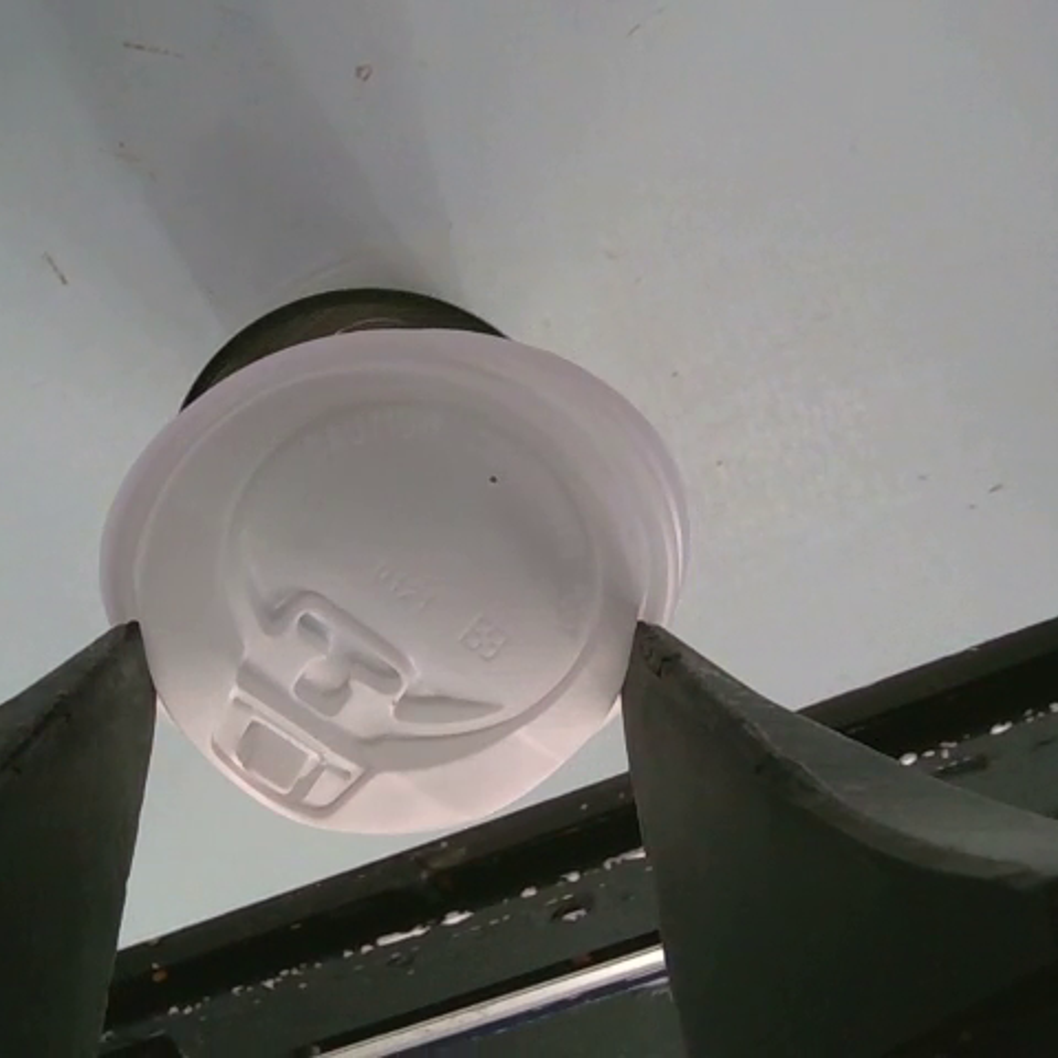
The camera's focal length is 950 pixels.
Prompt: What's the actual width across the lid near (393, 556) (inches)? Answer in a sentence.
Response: That'd be about 3 inches.

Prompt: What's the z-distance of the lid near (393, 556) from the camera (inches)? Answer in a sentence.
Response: The lid near (393, 556) sits about 6 inches away.

